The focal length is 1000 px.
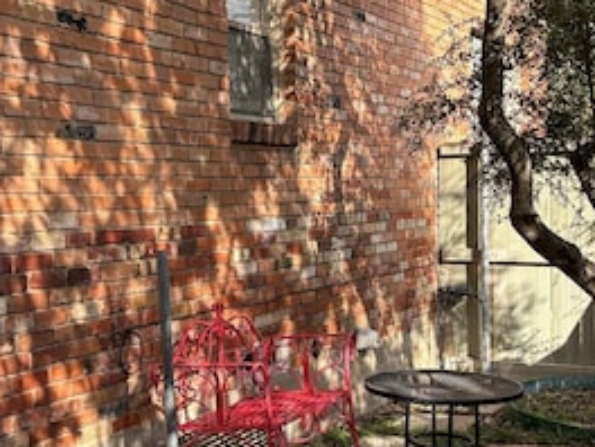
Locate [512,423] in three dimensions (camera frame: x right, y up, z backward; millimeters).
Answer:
(1407, -1314, -6623)

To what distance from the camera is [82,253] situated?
4274mm

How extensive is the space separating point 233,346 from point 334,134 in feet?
6.85

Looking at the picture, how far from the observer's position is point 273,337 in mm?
5928

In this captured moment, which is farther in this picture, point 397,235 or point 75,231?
point 397,235

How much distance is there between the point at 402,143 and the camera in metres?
7.99

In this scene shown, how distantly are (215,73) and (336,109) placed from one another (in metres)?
1.62

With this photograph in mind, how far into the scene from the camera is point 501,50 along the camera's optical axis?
19.9 feet

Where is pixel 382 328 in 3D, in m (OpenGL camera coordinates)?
(0.63, -0.79, -7.50)

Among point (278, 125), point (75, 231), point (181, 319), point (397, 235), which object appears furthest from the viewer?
point (397, 235)

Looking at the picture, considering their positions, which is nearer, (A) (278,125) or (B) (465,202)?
(A) (278,125)

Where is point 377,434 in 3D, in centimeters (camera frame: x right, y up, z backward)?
(52, -139, -656)

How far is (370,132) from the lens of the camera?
7415mm

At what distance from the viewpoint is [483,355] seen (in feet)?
27.5

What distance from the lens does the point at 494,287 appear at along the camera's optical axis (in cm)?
854

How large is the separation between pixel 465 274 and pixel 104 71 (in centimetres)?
495

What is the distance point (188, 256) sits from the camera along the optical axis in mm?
5126

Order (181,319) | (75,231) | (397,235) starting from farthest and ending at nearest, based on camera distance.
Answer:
1. (397,235)
2. (181,319)
3. (75,231)

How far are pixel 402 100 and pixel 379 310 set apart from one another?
172 centimetres

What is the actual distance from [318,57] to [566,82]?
1.58 metres

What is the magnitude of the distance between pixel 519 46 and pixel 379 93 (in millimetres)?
1430

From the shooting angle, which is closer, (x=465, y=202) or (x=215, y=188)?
(x=215, y=188)

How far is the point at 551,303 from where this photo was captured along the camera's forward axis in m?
8.28
